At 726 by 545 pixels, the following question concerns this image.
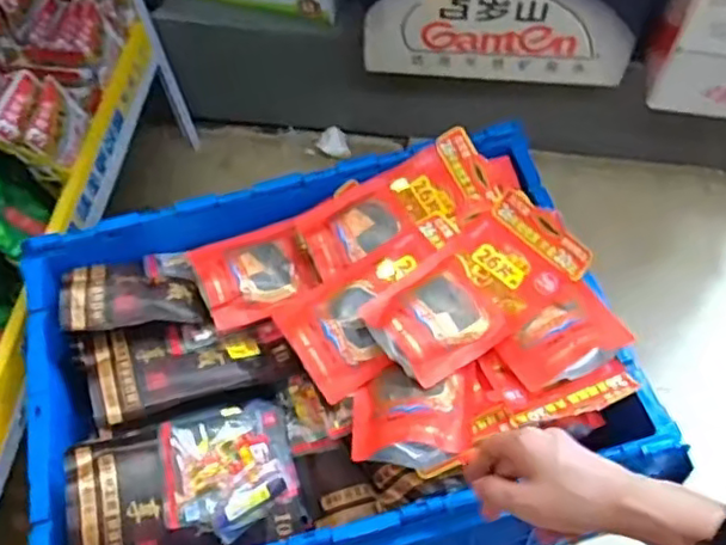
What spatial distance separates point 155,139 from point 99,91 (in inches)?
14.85

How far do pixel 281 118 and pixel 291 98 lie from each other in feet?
0.14

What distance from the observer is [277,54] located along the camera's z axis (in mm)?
1311

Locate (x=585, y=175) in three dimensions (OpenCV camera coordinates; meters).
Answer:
(0.444, -0.194, 1.431)

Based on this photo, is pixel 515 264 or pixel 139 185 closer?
pixel 515 264

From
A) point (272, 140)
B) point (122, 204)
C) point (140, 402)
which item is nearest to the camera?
point (140, 402)

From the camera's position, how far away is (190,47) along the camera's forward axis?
1323mm

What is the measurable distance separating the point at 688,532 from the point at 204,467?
1.387ft

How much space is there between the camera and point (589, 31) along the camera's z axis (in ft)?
3.12

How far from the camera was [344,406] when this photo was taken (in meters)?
0.70

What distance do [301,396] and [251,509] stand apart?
0.12 metres

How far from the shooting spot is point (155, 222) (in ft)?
2.65

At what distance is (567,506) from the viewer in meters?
0.48

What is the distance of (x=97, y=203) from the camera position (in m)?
0.99

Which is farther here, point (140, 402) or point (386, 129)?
point (386, 129)

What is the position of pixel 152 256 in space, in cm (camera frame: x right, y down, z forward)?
(-24.0, -1.8, 81.6)

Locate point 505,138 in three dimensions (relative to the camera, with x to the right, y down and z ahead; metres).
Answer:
(0.167, -0.157, 0.837)

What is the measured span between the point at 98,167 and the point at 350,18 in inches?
17.91

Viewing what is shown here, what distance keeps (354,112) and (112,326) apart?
0.75 meters

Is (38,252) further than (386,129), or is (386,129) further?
(386,129)

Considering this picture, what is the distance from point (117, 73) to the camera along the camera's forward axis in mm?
1051

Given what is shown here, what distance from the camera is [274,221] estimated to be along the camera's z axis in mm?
830

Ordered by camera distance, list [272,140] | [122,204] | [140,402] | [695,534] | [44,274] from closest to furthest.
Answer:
[695,534] < [140,402] < [44,274] < [122,204] < [272,140]
